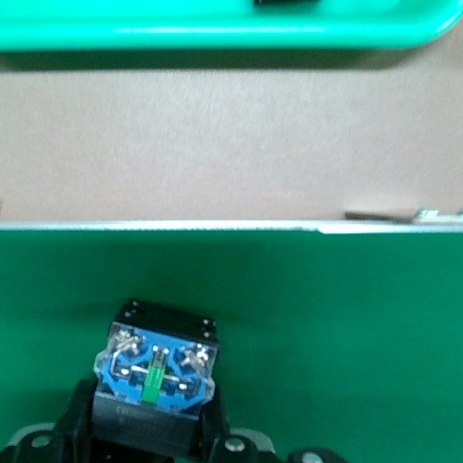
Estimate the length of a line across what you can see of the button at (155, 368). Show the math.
Physical size ≈ 1.7 cm
Endpoints: (148, 405), (160, 348)
Size in the image = √((160 − 148)² + (405 − 348)²) = 58 px
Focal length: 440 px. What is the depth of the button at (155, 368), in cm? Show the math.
Depth = focal length × physical size / size in the image = 440 × 1.7 / 58 = 12.9 cm
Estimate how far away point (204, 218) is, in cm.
22.2
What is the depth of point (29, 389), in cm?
16.6
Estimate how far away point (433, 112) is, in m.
0.207
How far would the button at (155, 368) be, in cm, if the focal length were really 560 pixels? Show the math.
Depth = focal length × physical size / size in the image = 560 × 1.7 / 58 = 16.4 cm
